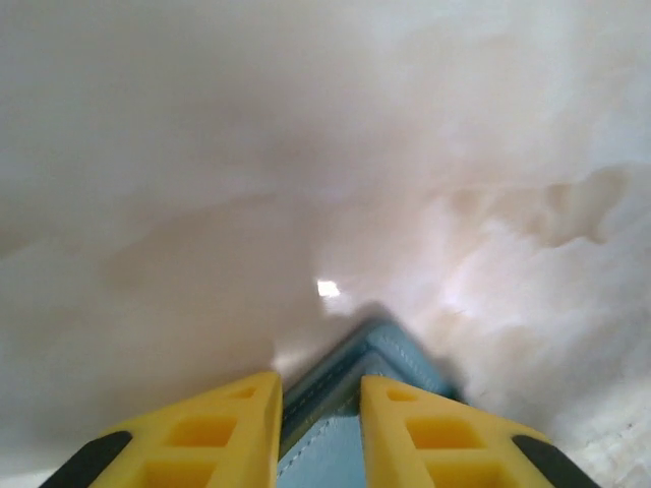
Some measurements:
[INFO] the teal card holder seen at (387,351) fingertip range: 2 cm
